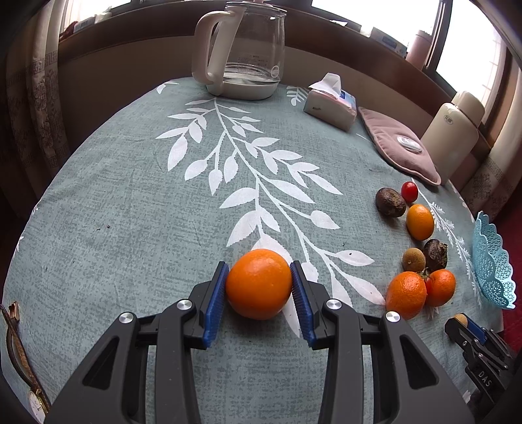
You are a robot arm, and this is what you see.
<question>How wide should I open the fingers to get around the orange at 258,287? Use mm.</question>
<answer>35 mm.</answer>
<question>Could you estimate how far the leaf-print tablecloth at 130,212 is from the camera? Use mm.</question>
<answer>133 mm.</answer>
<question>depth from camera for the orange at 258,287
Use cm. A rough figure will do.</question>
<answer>9 cm.</answer>
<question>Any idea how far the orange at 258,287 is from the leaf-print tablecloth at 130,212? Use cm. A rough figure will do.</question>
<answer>11 cm.</answer>
